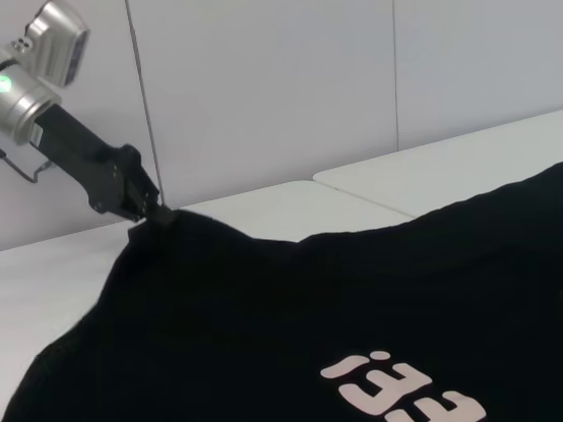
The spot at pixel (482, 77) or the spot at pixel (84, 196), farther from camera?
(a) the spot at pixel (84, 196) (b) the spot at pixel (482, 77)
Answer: b
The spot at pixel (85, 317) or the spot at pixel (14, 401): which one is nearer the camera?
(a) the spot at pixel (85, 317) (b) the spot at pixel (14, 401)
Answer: b
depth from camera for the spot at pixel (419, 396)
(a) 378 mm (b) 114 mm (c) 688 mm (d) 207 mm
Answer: a
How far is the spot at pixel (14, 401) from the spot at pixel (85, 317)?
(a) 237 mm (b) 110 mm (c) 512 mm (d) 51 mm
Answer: b
